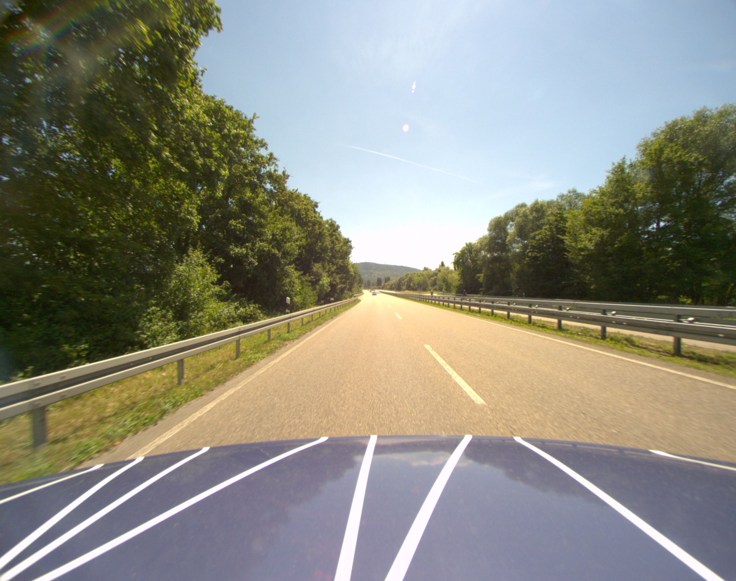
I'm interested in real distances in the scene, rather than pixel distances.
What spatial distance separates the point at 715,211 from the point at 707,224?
5.34 feet

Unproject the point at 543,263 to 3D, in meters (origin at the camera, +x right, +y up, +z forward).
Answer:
(23.09, 3.55, 36.29)

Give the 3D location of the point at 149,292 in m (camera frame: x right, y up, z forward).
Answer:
(-6.30, -0.06, 8.21)

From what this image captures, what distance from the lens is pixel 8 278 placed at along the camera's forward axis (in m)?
4.74

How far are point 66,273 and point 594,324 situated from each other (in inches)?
644

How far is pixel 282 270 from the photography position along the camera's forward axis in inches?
637

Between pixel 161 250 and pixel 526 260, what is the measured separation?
44.6 m

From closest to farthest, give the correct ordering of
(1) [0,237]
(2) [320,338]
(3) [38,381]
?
(3) [38,381]
(1) [0,237]
(2) [320,338]

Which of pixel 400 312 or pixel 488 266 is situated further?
pixel 488 266

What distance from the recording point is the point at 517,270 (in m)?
45.5

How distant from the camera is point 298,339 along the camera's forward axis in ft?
32.4

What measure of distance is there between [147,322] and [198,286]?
2022 millimetres

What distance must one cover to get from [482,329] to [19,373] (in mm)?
12397

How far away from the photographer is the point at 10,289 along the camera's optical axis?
5273mm

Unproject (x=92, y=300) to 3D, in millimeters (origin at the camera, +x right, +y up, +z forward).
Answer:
(-5822, -212, 6037)

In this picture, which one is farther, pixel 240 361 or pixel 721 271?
pixel 721 271

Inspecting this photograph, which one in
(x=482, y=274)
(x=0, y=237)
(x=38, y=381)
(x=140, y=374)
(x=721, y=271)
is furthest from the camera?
(x=482, y=274)

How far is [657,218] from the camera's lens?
2172 cm

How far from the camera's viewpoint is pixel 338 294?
32718 millimetres

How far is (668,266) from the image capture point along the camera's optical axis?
68.5 feet

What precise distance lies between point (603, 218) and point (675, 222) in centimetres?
541

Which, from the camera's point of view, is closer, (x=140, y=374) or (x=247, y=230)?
(x=140, y=374)

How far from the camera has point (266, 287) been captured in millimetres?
14989
